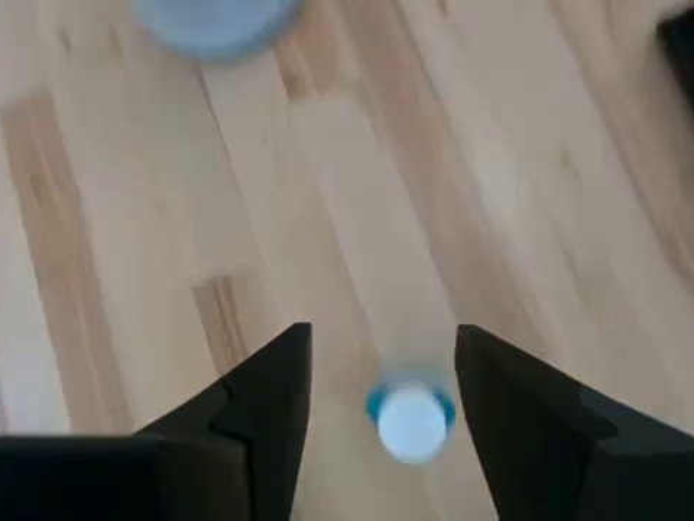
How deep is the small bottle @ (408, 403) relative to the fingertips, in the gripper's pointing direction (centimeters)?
3.7 cm.
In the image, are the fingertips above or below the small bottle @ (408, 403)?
Above.
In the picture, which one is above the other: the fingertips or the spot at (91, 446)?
The fingertips.
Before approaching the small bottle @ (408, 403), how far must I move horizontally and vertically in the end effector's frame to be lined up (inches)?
Right 0.5 in; down 1.8 in.
